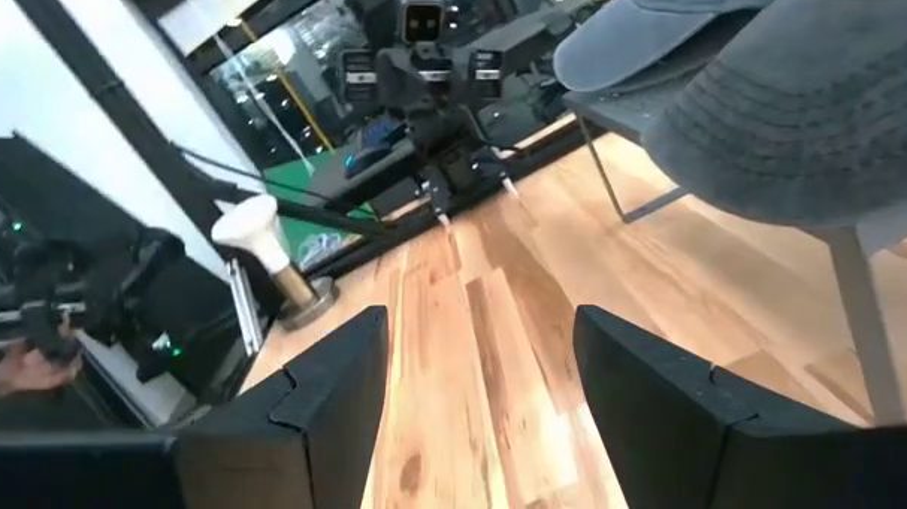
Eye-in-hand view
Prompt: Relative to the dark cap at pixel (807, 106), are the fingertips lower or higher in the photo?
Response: lower

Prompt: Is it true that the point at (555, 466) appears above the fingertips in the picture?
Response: no

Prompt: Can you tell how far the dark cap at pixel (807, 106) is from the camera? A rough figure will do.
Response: 0.14 m

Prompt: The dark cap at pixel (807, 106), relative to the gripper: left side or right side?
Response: right

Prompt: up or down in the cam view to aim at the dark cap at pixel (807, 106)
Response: up

